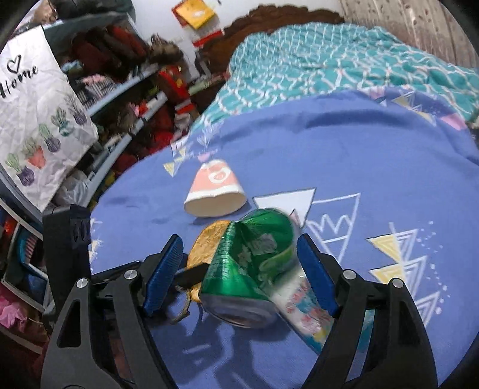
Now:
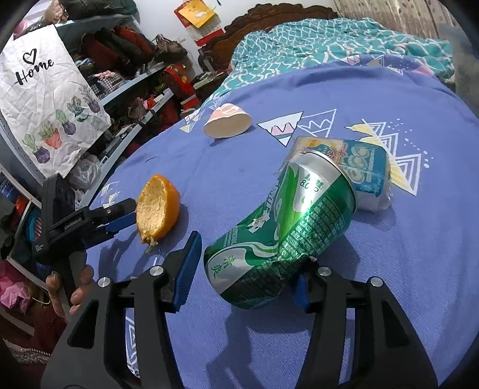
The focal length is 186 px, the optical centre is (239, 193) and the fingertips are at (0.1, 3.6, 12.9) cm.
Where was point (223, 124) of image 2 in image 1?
[208, 204]
